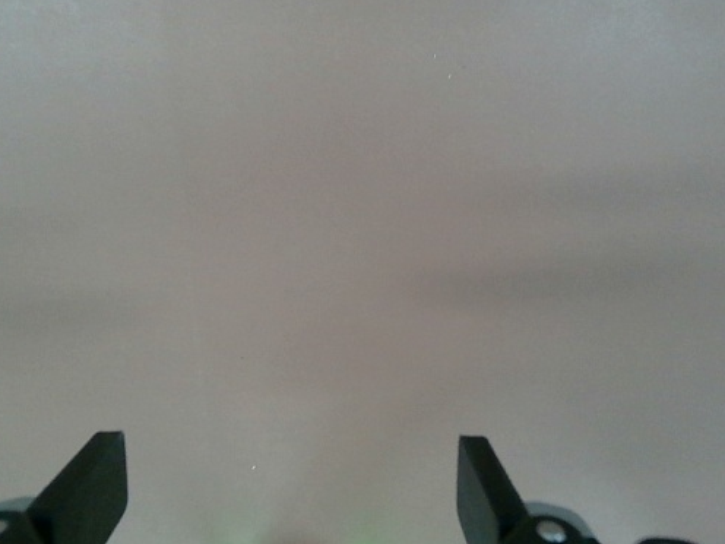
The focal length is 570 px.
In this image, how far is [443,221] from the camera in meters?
0.57

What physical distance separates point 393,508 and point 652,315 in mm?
366

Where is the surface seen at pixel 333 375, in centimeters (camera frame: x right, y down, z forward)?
(-3.2, 11.2, 62.2)

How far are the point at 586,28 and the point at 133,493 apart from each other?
69.3 centimetres

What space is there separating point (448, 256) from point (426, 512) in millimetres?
321

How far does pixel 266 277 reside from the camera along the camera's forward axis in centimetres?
57.9

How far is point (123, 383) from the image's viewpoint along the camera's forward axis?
611 mm

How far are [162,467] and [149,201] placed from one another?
31.3cm

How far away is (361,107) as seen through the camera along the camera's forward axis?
1.735 ft

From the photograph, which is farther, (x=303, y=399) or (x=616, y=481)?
(x=616, y=481)

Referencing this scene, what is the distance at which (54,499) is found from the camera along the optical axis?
0.12m

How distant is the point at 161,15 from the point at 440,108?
0.888ft

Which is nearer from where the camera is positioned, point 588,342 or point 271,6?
point 271,6

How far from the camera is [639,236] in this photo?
0.59 metres

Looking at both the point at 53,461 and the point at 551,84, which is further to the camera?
the point at 53,461

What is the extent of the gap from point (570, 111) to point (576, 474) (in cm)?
41.8

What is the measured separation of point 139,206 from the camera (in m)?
0.55

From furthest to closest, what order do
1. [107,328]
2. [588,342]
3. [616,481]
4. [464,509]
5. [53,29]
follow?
[616,481] > [588,342] > [107,328] > [53,29] > [464,509]

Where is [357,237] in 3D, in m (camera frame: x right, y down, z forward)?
(-0.006, -0.035, 0.571)

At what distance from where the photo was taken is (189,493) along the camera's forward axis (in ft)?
2.18

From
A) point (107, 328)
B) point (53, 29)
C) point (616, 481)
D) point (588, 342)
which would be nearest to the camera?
point (53, 29)

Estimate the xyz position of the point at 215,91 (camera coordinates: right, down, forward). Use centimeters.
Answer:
(-13.8, -16.9, 51.5)

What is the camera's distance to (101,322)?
585mm
